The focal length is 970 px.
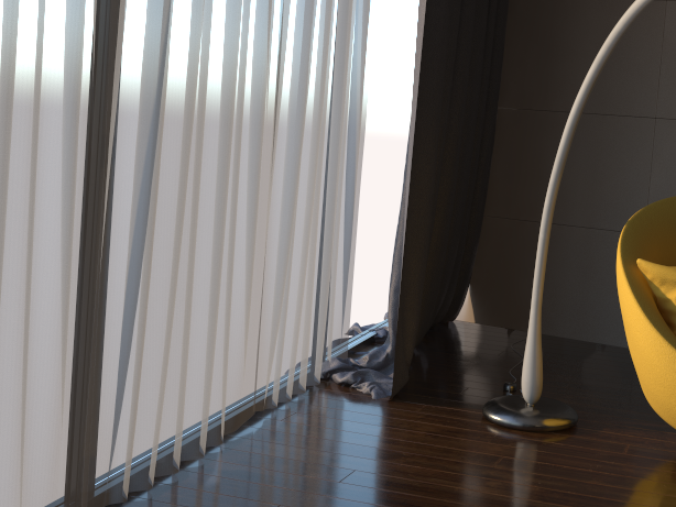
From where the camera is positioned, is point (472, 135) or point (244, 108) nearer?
point (244, 108)

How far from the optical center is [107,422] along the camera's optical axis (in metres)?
2.86

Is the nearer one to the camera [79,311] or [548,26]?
[79,311]

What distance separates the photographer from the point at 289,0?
370cm

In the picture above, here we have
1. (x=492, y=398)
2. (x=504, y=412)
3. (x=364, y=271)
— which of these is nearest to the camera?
(x=504, y=412)

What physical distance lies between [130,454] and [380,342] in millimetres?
2623

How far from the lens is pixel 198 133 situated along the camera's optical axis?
3.16 m

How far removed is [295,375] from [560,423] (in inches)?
45.1

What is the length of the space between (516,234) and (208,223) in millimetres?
3106

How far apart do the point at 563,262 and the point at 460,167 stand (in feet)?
3.41

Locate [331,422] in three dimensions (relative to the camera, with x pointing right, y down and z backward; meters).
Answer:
(-0.02, 0.66, -3.91)

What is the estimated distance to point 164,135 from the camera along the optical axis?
9.91 feet

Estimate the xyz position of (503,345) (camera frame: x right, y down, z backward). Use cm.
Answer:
(95, 54, -555)

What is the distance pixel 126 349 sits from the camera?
9.39 feet

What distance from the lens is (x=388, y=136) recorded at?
5407 mm

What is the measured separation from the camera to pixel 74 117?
2.48m

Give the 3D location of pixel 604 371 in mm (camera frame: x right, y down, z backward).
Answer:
(1400, 631, -5012)

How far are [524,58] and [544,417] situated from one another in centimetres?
279

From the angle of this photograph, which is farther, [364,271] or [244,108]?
[364,271]

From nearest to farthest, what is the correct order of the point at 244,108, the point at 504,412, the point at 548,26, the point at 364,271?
the point at 244,108, the point at 504,412, the point at 364,271, the point at 548,26

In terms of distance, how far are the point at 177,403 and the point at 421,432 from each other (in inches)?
40.4

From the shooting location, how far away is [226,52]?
3.24 metres

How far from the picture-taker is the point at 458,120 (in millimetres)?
4974
